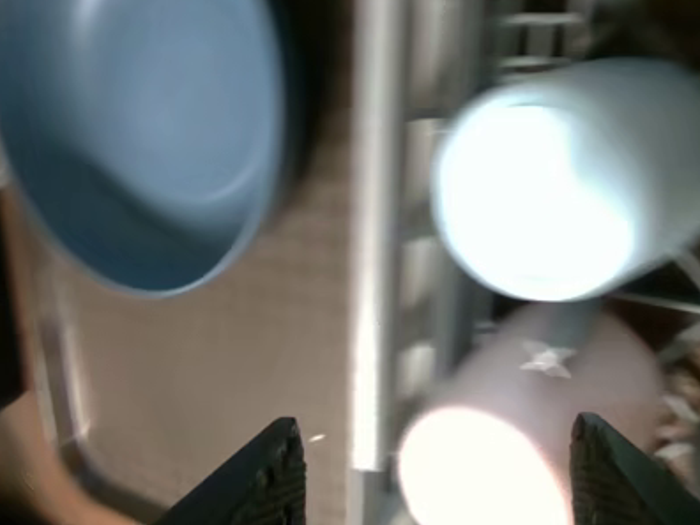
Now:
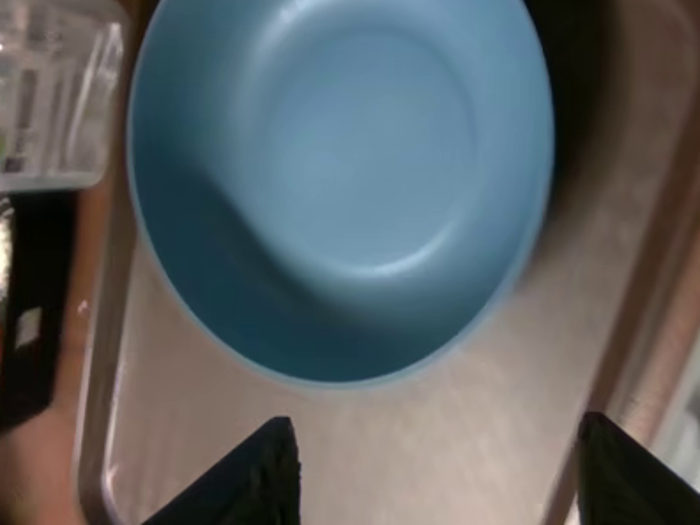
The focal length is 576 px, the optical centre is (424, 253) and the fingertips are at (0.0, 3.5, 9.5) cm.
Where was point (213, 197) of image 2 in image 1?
[83, 166]
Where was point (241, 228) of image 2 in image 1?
[114, 188]
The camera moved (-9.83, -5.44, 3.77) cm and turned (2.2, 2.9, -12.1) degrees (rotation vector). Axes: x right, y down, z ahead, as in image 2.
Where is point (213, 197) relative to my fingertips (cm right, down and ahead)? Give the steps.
Match in image 1: (83, 166)
Lens distortion: small
Without the rotation = (83, 166) rotated by (-2.2, -2.9, 12.1) degrees = (70, 112)
Shift in x = 70 − 213 = -143 px
Pixels from centre = 70 − 424 = -354 px
Depth = (focal length × move right − pixels from centre × move ahead) ÷ shift = (576 × (-9.83) − (-354) × 3.77) ÷ (-143) = (-5662.08 − (-1334.58)) ÷ (-143) = -4327.5 ÷ (-143) = 30.3 cm
Right of the camera = (x − centre x) × depth ÷ focal length = (213 − 424) × 30.3 ÷ 576 = -11.1 cm
Down from the camera = (y − centre y) × depth ÷ focal length = (197 − 253) × 30.3 ÷ 576 = -2.9 cm
Offset = (right, down, depth) − fingertips = (-11.1, -2.9, 30.3) − (0.0, 3.5, 9.5) = (-11.1, -6.4, 20.8) cm
Between the fingers? no
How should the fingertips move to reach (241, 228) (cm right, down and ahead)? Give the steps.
Match in image 1: (114, 188)
Lens distortion: small
Without the rotation = (114, 188) rotated by (-2.2, -2.9, 12.1) degrees = (96, 141)
Shift in x = 96 − 241 = -145 px
Pixels from centre = 96 − 424 = -328 px
Depth = (focal length × move right − pixels from centre × move ahead) ÷ shift = (576 × (-9.83) − (-328) × 3.77) ÷ (-145) = (-5662.08 − (-1236.56)) ÷ (-145) = -4425.52 ÷ (-145) = 30.5 cm
Right of the camera = (x − centre x) × depth ÷ focal length = (241 − 424) × 30.5 ÷ 576 = -9.7 cm
Down from the camera = (y − centre y) × depth ÷ focal length = (228 − 253) × 30.5 ÷ 576 = -1.3 cm
Offset = (right, down, depth) − fingertips = (-9.7, -1.3, 30.5) − (0.0, 3.5, 9.5) = (-9.7, -4.8, 21.0) cm
Between the fingers? no
